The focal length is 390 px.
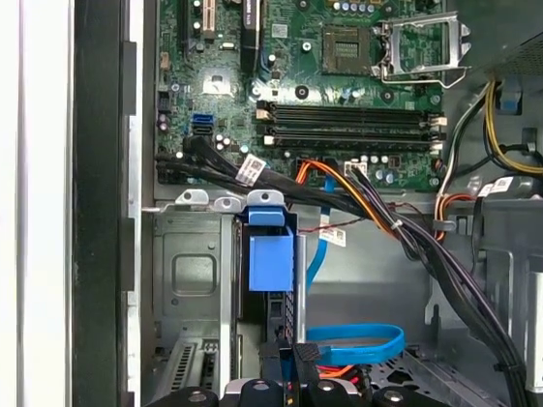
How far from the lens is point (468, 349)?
0.30 metres

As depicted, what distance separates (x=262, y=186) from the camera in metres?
0.26

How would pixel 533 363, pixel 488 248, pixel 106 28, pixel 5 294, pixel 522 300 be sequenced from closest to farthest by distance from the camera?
pixel 106 28 < pixel 533 363 < pixel 522 300 < pixel 488 248 < pixel 5 294

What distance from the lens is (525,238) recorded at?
245 millimetres

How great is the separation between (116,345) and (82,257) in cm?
4.0

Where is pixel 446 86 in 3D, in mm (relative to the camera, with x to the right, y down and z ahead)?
(145, -97, 322)

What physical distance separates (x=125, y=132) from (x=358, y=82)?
0.761 ft

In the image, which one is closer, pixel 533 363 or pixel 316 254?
pixel 533 363

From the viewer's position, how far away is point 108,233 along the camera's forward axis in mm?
159

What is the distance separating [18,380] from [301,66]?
14.37 inches

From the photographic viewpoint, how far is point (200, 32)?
31.8cm

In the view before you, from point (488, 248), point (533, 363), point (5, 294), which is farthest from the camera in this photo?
point (5, 294)

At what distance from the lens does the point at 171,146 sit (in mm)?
315

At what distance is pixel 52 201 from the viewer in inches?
12.83

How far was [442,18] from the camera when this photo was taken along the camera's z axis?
12.96 inches

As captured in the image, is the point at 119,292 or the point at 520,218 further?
the point at 520,218

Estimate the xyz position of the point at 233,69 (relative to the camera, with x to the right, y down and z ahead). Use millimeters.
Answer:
(-32, -113, 324)

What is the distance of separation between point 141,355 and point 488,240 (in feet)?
0.81

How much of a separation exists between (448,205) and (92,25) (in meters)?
0.28

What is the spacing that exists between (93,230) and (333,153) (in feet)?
0.71

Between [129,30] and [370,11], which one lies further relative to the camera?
[370,11]

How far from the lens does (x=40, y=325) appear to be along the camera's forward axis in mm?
322

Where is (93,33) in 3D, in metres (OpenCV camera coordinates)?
(-0.075, -0.071, 0.160)
